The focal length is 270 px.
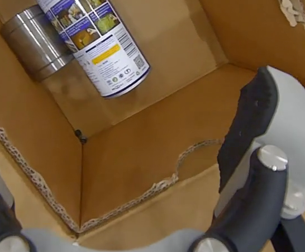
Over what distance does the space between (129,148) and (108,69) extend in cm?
8.6

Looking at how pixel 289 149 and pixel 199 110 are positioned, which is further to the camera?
pixel 199 110

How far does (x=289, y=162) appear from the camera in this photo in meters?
0.09

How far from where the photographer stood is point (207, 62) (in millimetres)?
346

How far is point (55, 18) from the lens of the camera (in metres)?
0.24

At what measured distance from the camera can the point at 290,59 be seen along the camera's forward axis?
230 millimetres

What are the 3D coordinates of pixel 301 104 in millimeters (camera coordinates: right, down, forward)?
(48, -7, 91)

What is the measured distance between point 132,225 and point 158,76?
0.19m

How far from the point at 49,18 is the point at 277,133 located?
0.24m

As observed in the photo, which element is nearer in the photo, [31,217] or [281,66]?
[31,217]

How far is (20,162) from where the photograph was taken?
18.3cm

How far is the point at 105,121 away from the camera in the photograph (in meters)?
0.34

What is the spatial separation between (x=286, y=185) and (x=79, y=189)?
0.686 ft

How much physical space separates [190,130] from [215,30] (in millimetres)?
145

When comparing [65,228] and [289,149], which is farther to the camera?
[65,228]

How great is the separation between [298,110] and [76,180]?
217mm

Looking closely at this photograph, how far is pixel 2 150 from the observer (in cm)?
17.2

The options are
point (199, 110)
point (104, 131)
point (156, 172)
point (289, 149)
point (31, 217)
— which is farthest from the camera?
point (104, 131)

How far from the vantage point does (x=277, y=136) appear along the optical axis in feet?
0.28

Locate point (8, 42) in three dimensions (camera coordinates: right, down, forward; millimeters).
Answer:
(-150, -84, 250)

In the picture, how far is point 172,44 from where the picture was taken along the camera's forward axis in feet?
1.08

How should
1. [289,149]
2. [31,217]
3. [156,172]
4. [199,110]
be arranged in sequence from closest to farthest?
[289,149]
[31,217]
[156,172]
[199,110]

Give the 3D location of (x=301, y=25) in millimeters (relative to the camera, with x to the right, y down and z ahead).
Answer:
(110, -73, 194)
